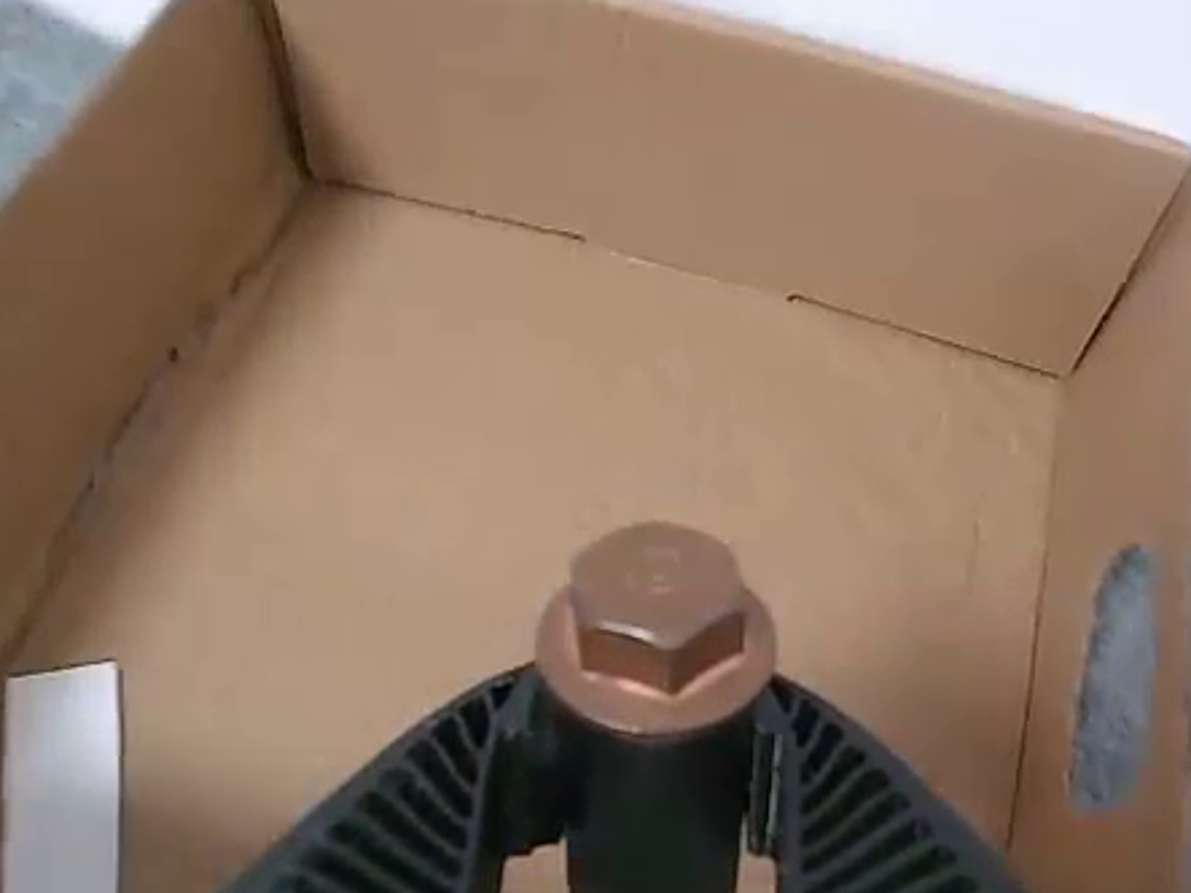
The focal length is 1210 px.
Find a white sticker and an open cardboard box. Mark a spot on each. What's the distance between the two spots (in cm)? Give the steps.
White sticker: pixel (63, 805), depth ≈ 21.3 cm
Open cardboard box: pixel (536, 391), depth ≈ 27.3 cm
Difference in the image plane ≈ 10.7 cm
Depth difference = 27.3 - 21.3 = 6.0 cm
Straight-line distance = √(difference in the image plane² + depth difference²) = √(10.7² + 6.0²) = 12.3 cm
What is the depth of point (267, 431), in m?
0.26
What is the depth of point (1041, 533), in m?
0.27
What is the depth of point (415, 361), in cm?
27.3
